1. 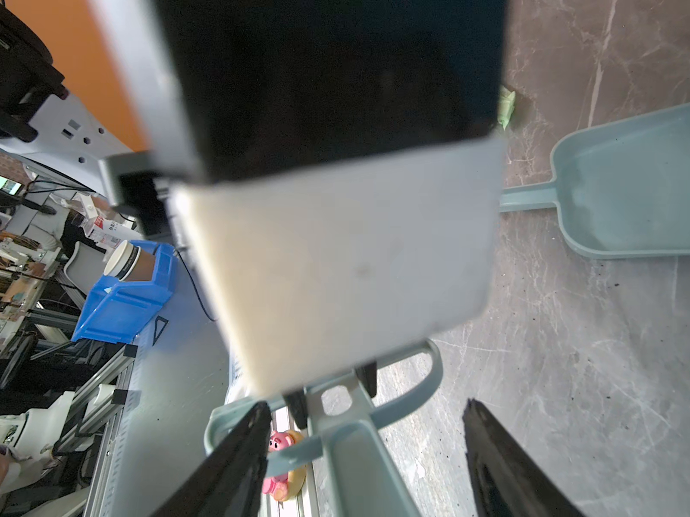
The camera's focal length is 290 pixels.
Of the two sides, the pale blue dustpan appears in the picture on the right.
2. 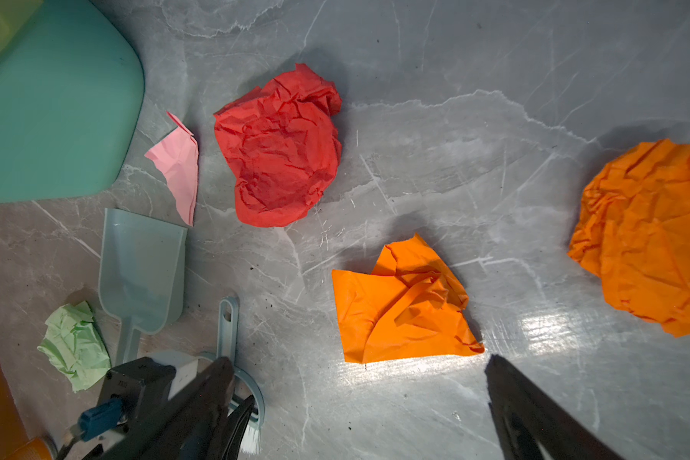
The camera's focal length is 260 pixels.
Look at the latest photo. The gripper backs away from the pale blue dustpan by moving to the right.
